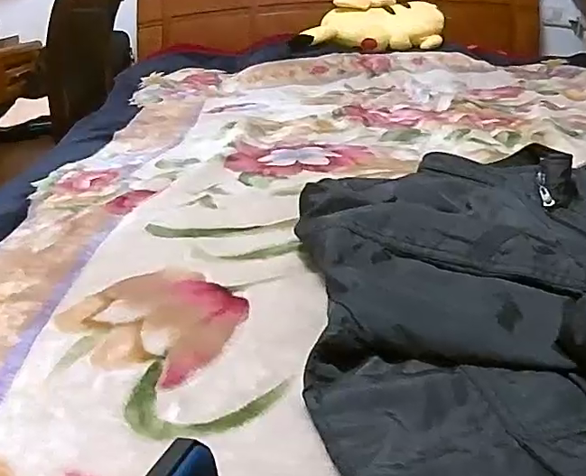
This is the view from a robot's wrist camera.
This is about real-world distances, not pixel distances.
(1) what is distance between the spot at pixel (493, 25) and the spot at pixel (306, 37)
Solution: 71 cm.
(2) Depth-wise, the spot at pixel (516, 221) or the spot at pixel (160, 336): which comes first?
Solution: The spot at pixel (160, 336).
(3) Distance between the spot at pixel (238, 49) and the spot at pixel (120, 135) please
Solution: 85 cm.
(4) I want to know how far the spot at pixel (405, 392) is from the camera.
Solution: 26 cm.
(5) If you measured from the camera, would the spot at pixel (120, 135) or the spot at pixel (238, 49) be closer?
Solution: The spot at pixel (120, 135).
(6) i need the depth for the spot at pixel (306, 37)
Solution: 156 cm.
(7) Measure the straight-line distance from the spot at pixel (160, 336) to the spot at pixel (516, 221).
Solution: 31 cm.
